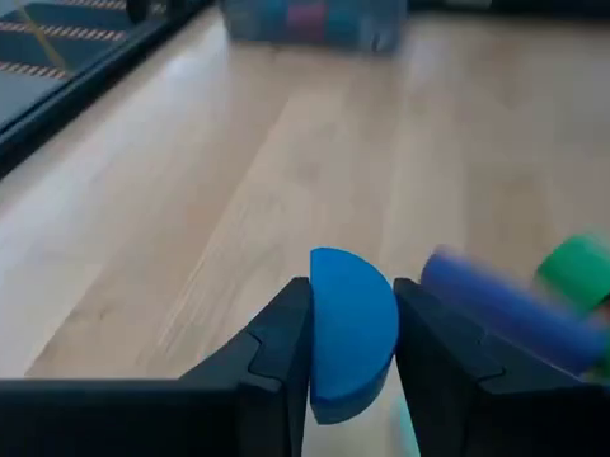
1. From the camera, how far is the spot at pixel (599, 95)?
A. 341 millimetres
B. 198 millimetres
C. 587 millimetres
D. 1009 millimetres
A. 341 millimetres
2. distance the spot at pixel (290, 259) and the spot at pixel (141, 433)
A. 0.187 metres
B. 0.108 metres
A. 0.187 metres
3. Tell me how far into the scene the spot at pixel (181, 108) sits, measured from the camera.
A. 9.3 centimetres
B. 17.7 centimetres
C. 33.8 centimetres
C. 33.8 centimetres
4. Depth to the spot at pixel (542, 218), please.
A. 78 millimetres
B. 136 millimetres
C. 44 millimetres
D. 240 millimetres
D. 240 millimetres
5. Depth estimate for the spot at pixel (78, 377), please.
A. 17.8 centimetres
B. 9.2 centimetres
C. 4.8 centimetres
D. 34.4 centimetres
A. 17.8 centimetres
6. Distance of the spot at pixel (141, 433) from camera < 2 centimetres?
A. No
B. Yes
A. No
